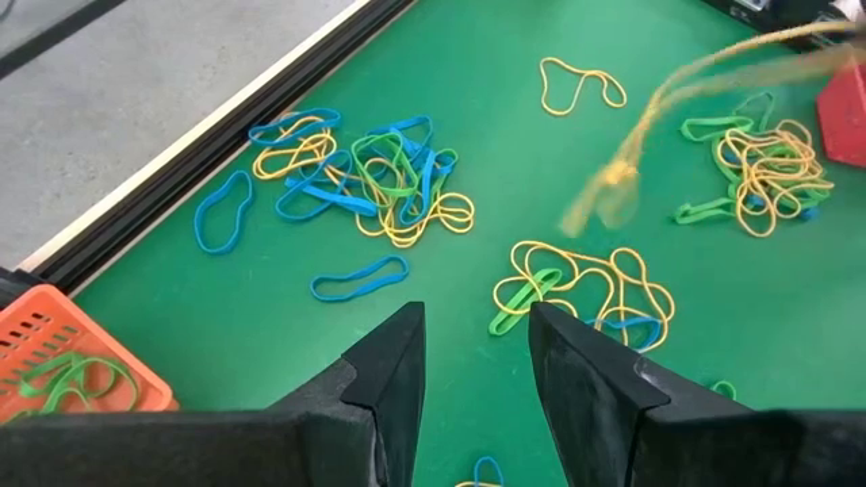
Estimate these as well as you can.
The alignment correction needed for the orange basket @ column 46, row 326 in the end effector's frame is 25.8 cm left and 8.5 cm down.
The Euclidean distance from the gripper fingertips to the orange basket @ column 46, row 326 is 30.7 cm.
